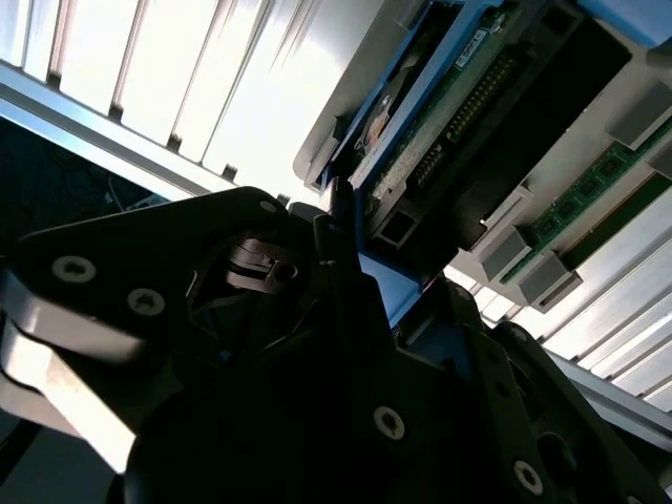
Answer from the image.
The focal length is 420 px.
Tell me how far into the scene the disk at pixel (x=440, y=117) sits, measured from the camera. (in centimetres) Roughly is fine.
In camera coordinates, the disk at pixel (x=440, y=117) has a depth of 10 centimetres.
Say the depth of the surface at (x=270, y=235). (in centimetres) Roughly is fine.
The estimated depth of the surface at (x=270, y=235) from the camera is 11 centimetres.
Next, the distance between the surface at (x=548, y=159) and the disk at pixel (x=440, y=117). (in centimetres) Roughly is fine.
The disk at pixel (x=440, y=117) lies at a distance from the surface at (x=548, y=159) of about 18 centimetres.
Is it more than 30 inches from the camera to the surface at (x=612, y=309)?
No
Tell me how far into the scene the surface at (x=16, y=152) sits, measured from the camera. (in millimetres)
The distance between the lens and the surface at (x=16, y=152) is 1144 millimetres.
